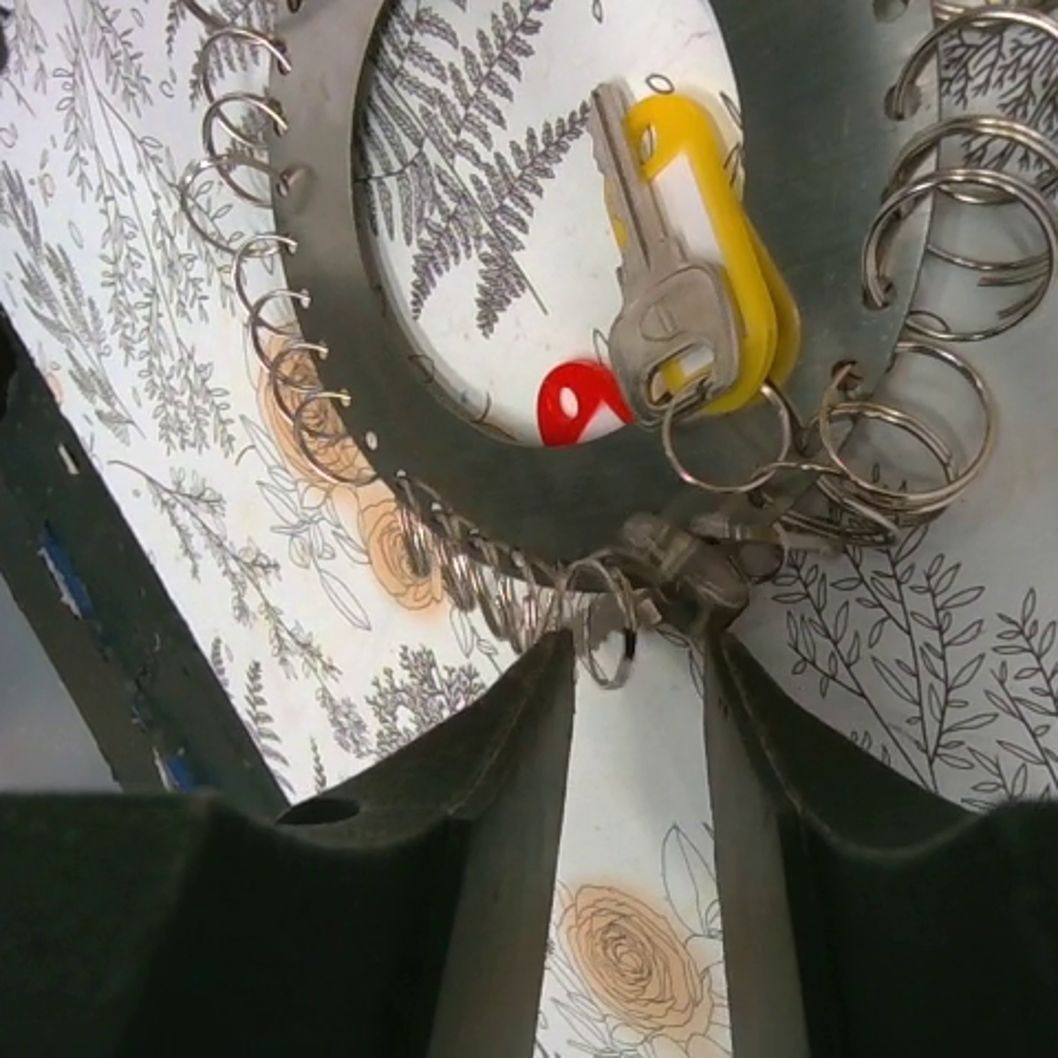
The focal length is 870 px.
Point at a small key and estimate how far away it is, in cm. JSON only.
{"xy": [675, 318], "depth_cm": 12.7}
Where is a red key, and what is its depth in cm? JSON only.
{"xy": [587, 380], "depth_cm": 15.1}
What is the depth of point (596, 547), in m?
0.161
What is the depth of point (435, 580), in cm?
19.4
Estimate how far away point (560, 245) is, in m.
0.148
